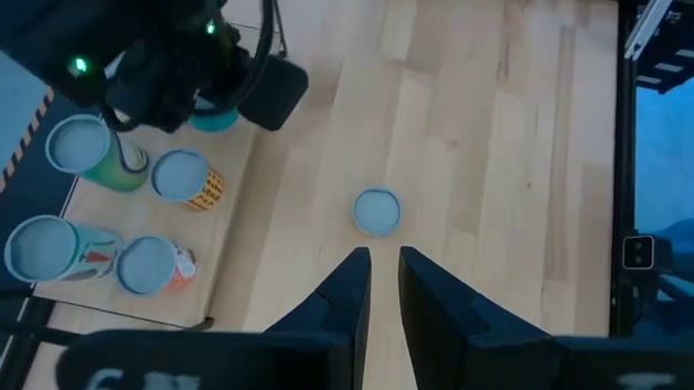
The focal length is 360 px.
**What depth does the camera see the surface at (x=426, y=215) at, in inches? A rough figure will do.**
approximately 19 in

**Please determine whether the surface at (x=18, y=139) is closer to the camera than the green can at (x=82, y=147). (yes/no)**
no

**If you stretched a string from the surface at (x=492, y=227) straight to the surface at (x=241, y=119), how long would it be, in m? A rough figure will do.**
approximately 0.37 m

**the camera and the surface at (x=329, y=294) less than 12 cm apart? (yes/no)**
yes

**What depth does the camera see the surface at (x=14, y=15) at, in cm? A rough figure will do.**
approximately 18 cm

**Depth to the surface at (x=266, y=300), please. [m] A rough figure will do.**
approximately 0.46 m

